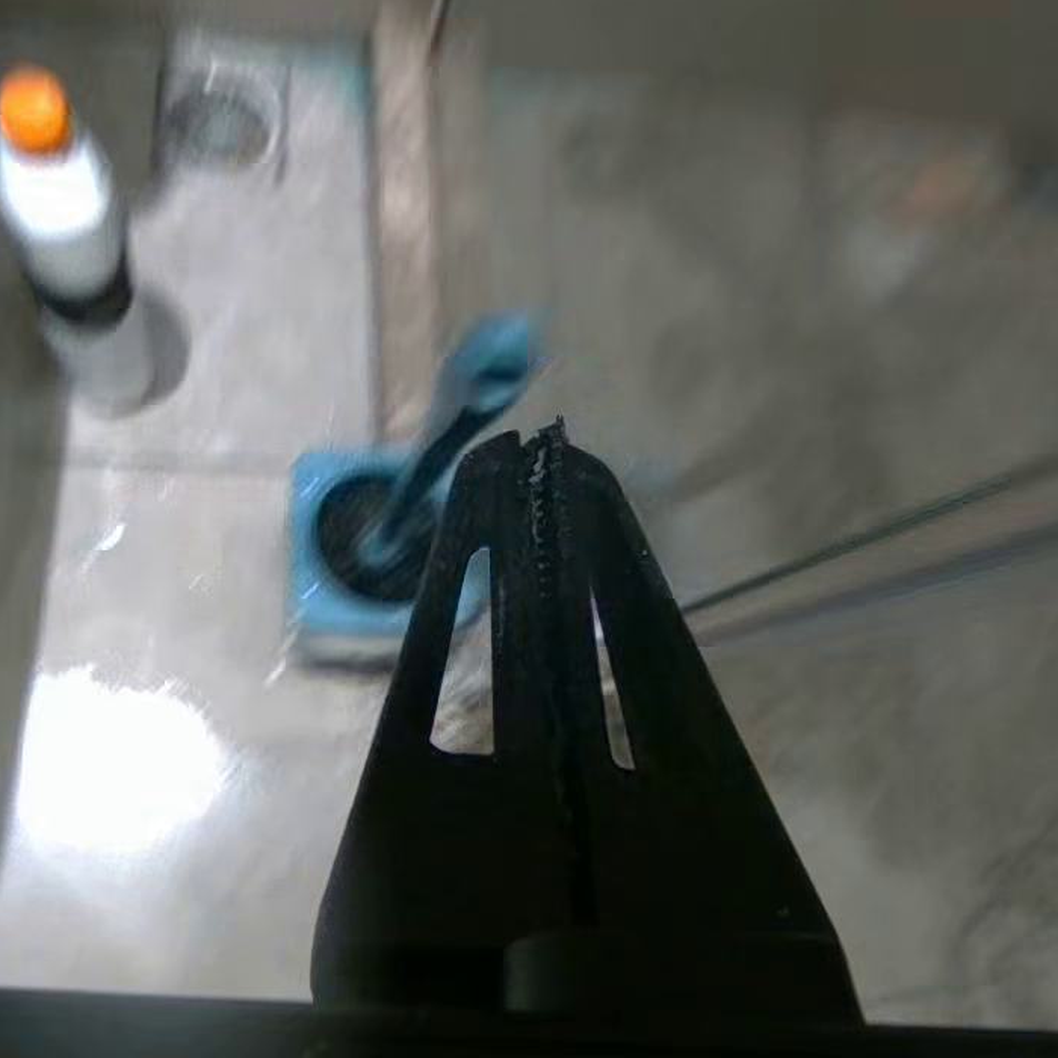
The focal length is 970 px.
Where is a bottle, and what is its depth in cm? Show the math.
Location: (58, 201)
Edge pixels: (18, 254), (125, 222)
Size in the image = sqrt((125 - 18)^2 + (254 - 222)^2) = 112 px
Physical size: about 5.5 cm
Distance = focal length * physical size / size in the image = 970 * 5.5 / 112 = 47.6 cm
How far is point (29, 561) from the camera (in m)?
0.622
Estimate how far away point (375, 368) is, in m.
0.716
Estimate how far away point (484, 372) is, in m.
0.264
